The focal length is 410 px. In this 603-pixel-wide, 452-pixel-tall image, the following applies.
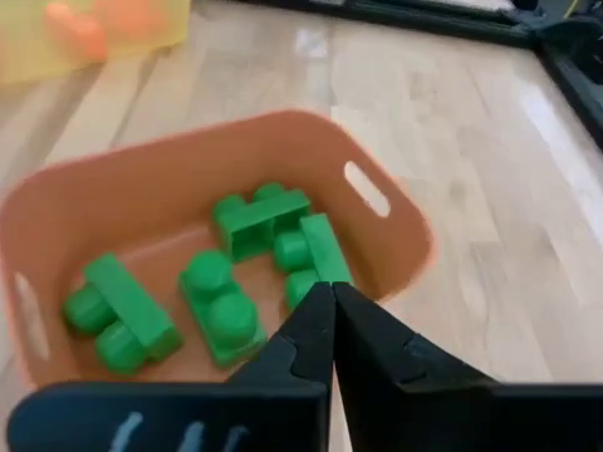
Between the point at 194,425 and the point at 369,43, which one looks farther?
the point at 369,43

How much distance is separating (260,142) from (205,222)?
7.1 centimetres

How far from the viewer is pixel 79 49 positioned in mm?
380

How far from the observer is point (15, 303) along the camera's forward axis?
0.17 metres

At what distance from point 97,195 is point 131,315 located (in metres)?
0.08

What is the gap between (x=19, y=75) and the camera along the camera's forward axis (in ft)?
1.18

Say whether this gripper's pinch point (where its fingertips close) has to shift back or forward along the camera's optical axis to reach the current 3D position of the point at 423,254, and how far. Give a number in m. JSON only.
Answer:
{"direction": "forward", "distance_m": 0.101}

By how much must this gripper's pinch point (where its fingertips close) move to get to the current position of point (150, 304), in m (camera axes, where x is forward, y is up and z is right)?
(0.105, -0.023, -0.089)

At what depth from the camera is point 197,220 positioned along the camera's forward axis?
11.50 inches

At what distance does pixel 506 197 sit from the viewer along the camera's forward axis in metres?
0.37

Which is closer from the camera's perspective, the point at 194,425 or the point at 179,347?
the point at 194,425

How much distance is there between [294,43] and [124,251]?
0.35 meters

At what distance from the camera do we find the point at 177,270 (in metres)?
0.27

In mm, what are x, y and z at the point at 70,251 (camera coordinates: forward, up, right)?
(240, -16, -139)

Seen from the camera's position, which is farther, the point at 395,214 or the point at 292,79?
the point at 292,79

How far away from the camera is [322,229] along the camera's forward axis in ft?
0.88

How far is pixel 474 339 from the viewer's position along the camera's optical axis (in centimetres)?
27.2

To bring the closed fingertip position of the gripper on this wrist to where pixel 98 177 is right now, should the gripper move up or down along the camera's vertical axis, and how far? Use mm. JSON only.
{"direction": "up", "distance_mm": 47}

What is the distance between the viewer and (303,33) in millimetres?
515

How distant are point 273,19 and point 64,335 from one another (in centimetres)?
46.5

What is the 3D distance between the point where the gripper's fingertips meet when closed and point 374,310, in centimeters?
2.5

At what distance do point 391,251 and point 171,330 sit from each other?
0.431ft

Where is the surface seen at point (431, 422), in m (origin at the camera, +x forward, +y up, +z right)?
(0.047, -0.023, 0.015)

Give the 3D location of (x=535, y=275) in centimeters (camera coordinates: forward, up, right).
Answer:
(31.7, -3.8, 18.2)

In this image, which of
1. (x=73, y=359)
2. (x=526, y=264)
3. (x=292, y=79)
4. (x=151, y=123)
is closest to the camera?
(x=73, y=359)

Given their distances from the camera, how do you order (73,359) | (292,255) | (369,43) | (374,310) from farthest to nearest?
1. (369,43)
2. (292,255)
3. (73,359)
4. (374,310)

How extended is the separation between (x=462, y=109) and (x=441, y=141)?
0.242 feet
